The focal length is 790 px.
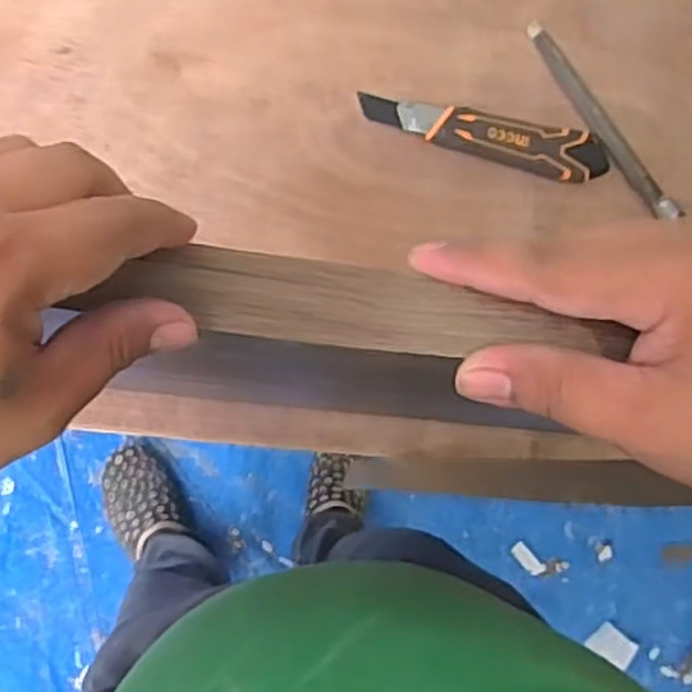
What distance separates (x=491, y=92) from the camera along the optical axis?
74.7 cm

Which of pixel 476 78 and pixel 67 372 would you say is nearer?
pixel 67 372

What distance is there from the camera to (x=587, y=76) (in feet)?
2.581

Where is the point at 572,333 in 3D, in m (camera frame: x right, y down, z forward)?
(0.075, -0.005, 0.284)

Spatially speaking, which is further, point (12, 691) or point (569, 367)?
point (12, 691)

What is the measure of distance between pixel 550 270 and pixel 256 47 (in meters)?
0.507

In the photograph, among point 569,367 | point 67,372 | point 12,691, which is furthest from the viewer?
point 12,691

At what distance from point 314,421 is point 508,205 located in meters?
0.258

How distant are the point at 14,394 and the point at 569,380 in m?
0.168

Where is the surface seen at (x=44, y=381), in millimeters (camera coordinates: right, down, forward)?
(-88, 10, 222)

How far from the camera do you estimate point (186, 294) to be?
10.48 inches

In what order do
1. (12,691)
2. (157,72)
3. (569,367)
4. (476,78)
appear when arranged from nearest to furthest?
1. (569,367)
2. (157,72)
3. (476,78)
4. (12,691)

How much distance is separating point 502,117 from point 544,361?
0.529 meters

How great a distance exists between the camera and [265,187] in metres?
0.689

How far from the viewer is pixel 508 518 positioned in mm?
1395

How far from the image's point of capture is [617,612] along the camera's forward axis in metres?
1.434

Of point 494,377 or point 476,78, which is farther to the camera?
point 476,78

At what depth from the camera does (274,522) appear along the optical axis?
1282mm

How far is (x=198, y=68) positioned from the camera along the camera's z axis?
66.8 cm

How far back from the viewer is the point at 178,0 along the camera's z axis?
0.660m

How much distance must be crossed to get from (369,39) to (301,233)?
18.9 centimetres

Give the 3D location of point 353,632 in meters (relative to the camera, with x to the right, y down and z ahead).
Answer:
(0.001, 0.108, 0.306)

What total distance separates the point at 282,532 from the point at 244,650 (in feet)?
3.237
